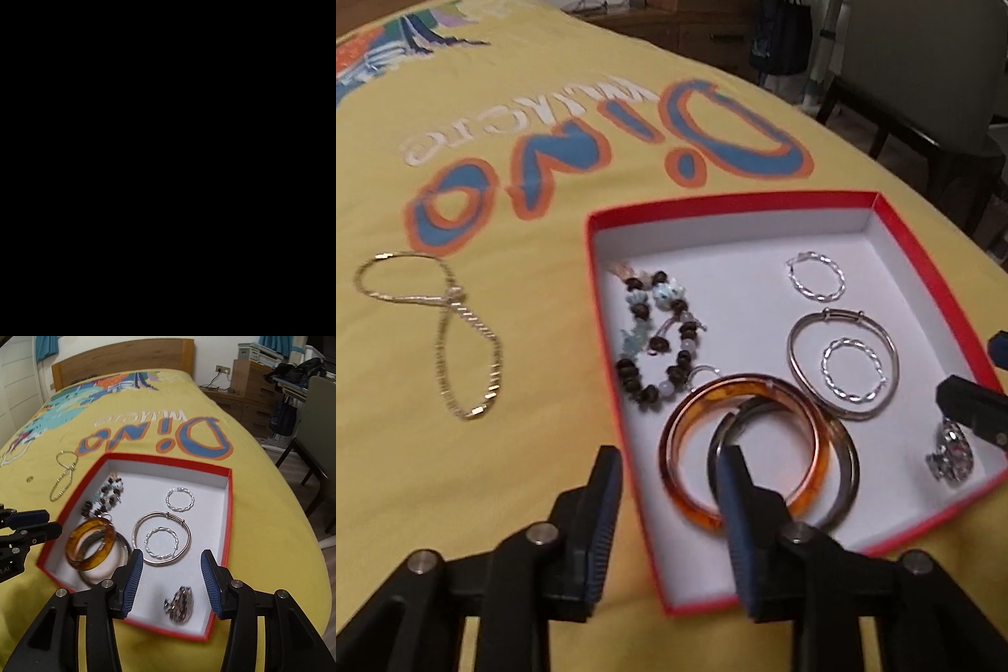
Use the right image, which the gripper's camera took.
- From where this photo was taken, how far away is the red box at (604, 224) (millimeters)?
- 226 millimeters
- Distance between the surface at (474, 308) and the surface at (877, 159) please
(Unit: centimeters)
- 159.5 centimeters
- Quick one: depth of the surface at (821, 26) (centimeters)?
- 125.8 centimeters
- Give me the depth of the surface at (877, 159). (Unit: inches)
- 52.4 inches
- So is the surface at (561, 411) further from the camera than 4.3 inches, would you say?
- yep
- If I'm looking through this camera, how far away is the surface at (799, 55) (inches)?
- 52.0 inches
